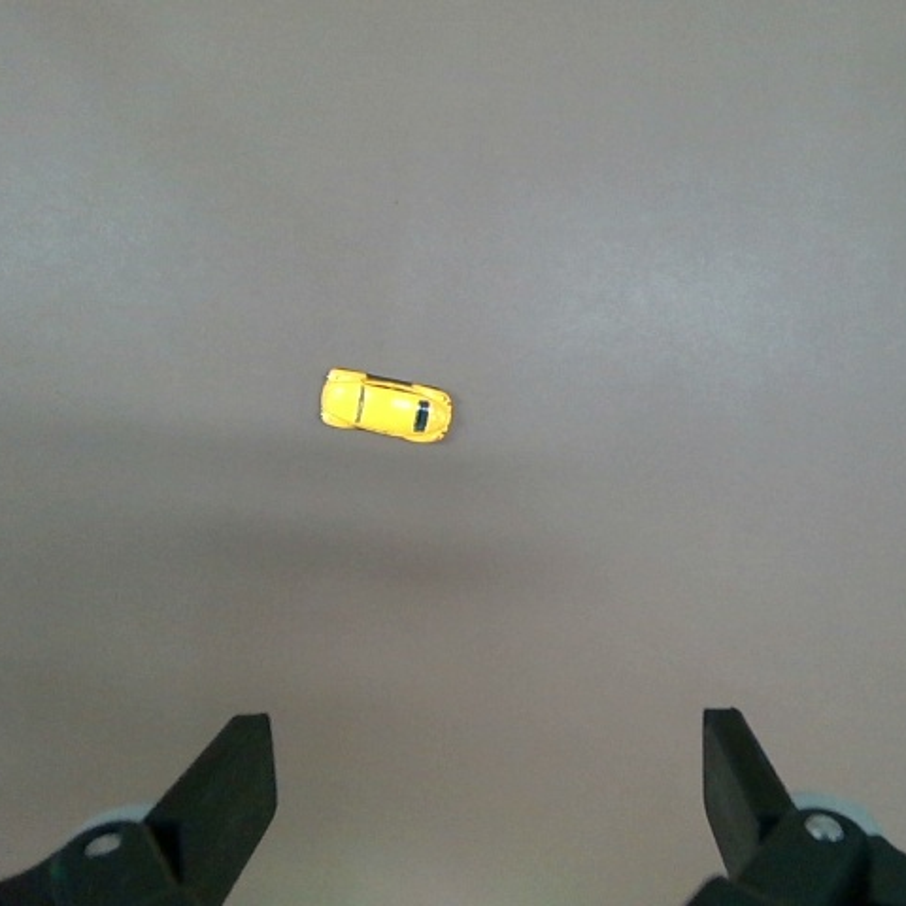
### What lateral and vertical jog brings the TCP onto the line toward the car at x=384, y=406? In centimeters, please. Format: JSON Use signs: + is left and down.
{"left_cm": 10.7, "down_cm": -5.0}

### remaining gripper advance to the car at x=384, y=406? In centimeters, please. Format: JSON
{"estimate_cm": 42.1}

